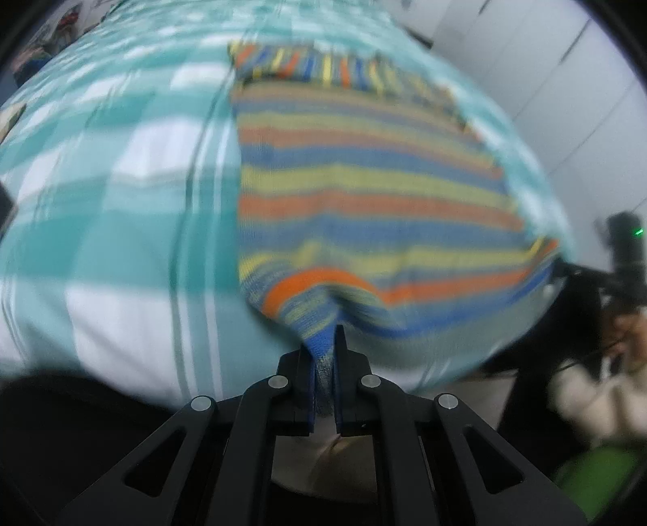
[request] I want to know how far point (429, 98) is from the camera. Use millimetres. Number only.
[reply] 341
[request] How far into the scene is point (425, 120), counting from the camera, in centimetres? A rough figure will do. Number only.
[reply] 29
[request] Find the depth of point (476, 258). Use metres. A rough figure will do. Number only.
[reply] 0.20
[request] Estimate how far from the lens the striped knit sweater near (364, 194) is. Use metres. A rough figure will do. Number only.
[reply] 0.19
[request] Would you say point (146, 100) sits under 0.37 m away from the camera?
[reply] Yes
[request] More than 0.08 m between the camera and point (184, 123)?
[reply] Yes
